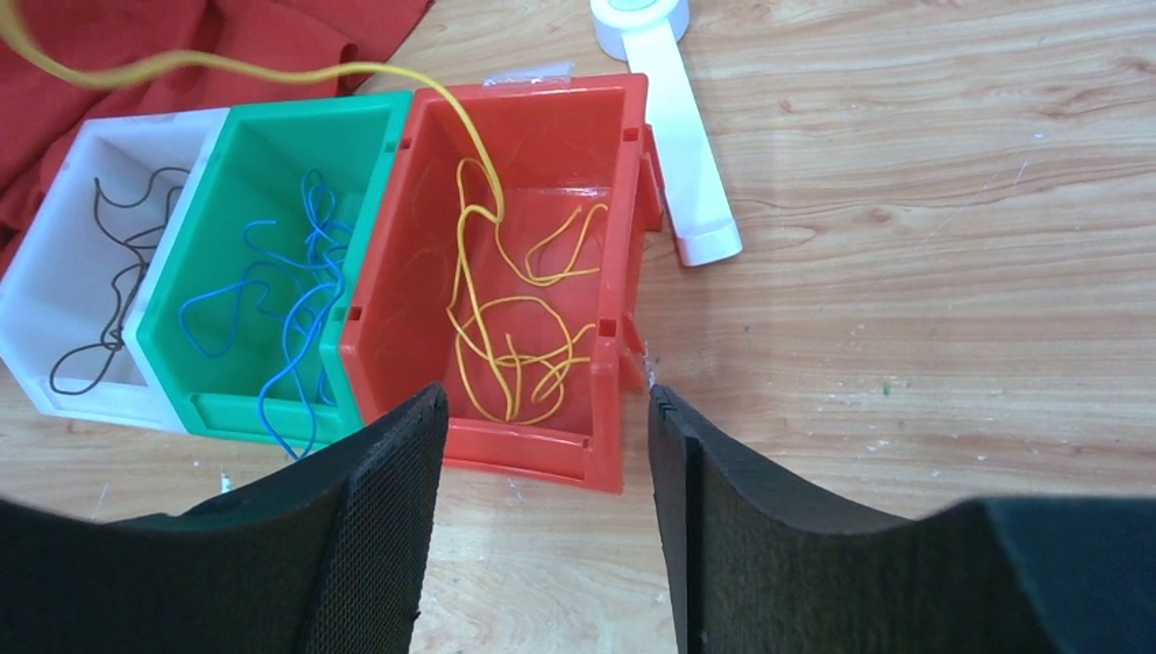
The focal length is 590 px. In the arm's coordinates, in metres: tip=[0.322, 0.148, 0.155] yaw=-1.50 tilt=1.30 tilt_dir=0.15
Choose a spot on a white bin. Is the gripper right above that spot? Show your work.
White bin: at (57, 296)
Where the gripper would land: (626, 469)
Offset right in the picture ≈ -0.337 m
Offset up in the picture ≈ 0.112 m
Picture right, in the arm's axes = (cos(yaw), sin(yaw)) = (cos(-1.50), sin(-1.50)) = (0.071, -0.997)
Picture up, in the arm's axes = (-sin(yaw), cos(yaw)) = (0.997, 0.071)
Move = offset right × picture right + offset up × picture up = -0.337 × (0.071, -0.997) + 0.112 × (0.997, 0.071) = (0.088, 0.344) m
New position = tip + move = (0.322, 0.148) + (0.088, 0.344) = (0.410, 0.492) m
Length of the move = √(0.088² + 0.344²) = 0.355 m
Lined up (within 0.02 m)? 0.355 ≥ 0.02, so no
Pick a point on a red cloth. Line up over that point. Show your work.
Red cloth: at (295, 34)
Where the gripper would land: (626, 469)
Offset right in the picture ≈ -0.228 m
Offset up in the picture ≈ 0.314 m
Picture right, in the arm's axes = (cos(yaw), sin(yaw)) = (cos(-1.50), sin(-1.50)) = (0.071, -0.997)
Picture up, in the arm's axes = (-sin(yaw), cos(yaw)) = (0.997, 0.071)
Move = offset right × picture right + offset up × picture up = -0.228 × (0.071, -0.997) + 0.314 × (0.997, 0.071) = (0.297, 0.250) m
New position = tip + move = (0.322, 0.148) + (0.297, 0.250) = (0.619, 0.398) m
Length of the move = √(0.297² + 0.250²) = 0.388 m
Already lined up (within 0.02 m)? 0.388 ≥ 0.02, so no
